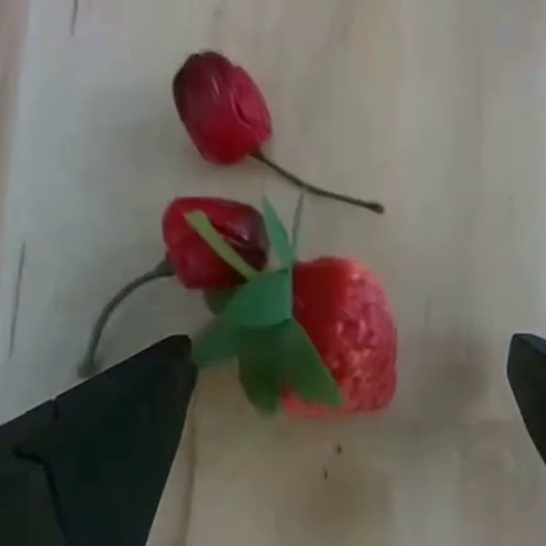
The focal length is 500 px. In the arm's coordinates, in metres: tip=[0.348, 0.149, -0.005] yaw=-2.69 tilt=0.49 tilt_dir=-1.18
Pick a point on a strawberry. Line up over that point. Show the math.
Strawberry: at (343, 352)
Spot straight below the gripper: (364, 354)
Offset right in the image ~ -0.007 m
Offset up in the image ~ 0.001 m
Image right, in the arm's axes = (cos(yaw), sin(yaw)) = (cos(-2.69), sin(-2.69)) = (-0.900, -0.436)
Image up, in the arm's axes = (-sin(yaw), cos(yaw)) = (0.436, -0.900)
Move = offset right * image right + offset up * image up = -0.007 * (-0.900, -0.436) + 0.001 * (0.436, -0.900) = (0.007, 0.002) m
Target = tip + move = (0.348, 0.149) + (0.007, 0.002) = (0.355, 0.151) m
Length of the move = sqrt(0.007**2 + 0.002**2) = 0.007 m
Lined up before moving (within 0.02 m)? 0.007 < 0.02, so yes
